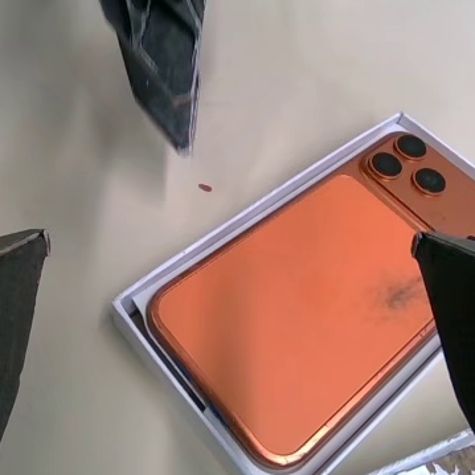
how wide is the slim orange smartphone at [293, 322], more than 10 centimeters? no
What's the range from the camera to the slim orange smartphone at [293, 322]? It's about 205 millimeters away.
